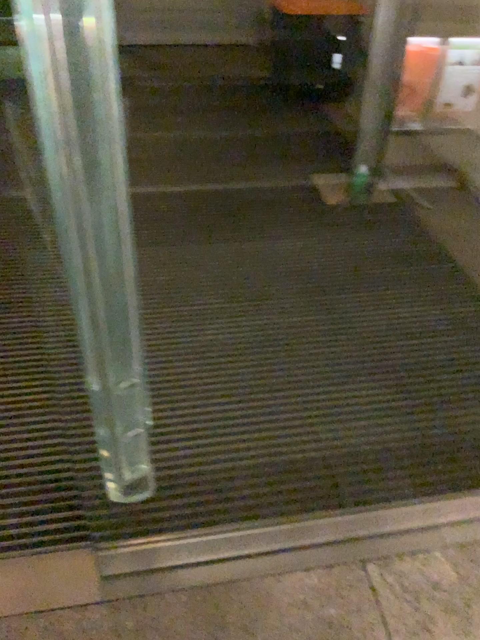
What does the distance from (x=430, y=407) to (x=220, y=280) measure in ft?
3.30

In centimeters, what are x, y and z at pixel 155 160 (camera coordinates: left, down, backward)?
(52, -95, -332)

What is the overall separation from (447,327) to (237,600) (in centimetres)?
135

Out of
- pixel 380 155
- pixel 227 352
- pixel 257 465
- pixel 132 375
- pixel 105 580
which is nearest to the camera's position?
pixel 132 375

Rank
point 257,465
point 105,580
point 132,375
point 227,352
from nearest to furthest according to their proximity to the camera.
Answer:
point 132,375, point 105,580, point 257,465, point 227,352

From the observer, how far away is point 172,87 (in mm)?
4641

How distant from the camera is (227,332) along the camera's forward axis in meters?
2.04

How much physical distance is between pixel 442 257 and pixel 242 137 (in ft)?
5.81

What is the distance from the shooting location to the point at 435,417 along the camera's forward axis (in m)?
1.74

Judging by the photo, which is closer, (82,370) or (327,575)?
(327,575)

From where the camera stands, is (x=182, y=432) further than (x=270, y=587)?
Yes

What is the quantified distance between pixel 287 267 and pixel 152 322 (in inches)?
27.4

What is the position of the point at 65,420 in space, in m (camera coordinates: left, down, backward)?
(0.54, 0.33, -1.66)

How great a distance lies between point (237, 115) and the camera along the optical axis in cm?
408

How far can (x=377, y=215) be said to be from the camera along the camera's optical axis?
9.38 feet

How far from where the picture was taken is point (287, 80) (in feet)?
13.7

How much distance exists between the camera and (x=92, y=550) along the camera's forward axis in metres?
1.33

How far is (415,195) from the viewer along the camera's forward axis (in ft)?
9.94

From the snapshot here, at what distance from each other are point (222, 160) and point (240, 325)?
5.38ft

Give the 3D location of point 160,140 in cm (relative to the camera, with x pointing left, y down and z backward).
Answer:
(53, -116, -360)

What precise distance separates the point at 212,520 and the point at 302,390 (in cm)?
57

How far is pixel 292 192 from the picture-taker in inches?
120

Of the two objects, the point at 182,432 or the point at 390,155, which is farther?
the point at 390,155
